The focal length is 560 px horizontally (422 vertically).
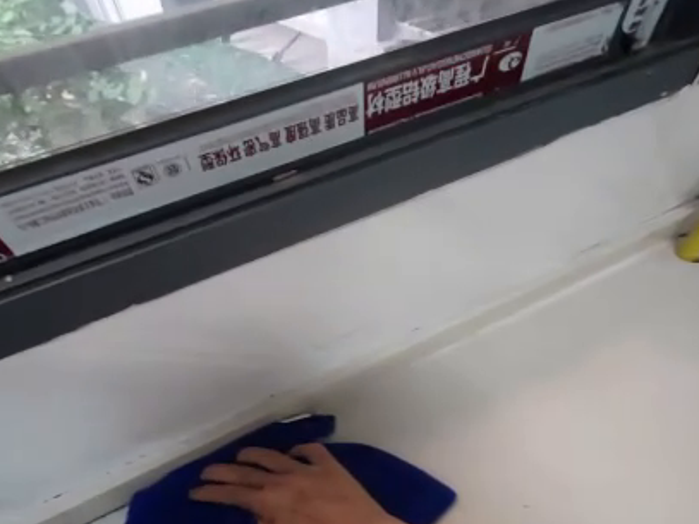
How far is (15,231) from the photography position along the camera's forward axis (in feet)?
0.896

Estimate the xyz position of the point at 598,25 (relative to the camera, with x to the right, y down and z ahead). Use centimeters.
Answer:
(16.0, -19.8, 42.6)

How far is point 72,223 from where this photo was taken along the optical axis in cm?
28.9

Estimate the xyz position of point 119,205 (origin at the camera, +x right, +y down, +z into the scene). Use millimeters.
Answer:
(-120, -37, 298)

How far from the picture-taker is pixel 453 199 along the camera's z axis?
0.496m

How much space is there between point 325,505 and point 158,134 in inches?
12.62

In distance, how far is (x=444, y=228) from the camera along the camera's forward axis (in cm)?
50.1

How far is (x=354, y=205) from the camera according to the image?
342 millimetres

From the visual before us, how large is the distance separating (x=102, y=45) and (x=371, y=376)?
1.194ft

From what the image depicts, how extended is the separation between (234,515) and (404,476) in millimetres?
142

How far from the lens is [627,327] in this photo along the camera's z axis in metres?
0.627

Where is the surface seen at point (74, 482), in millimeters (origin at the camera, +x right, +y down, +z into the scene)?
(-208, 216, 377)

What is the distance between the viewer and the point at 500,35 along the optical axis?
381 mm

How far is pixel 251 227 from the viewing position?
31.4 centimetres

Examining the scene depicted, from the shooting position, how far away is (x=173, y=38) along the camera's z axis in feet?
0.900
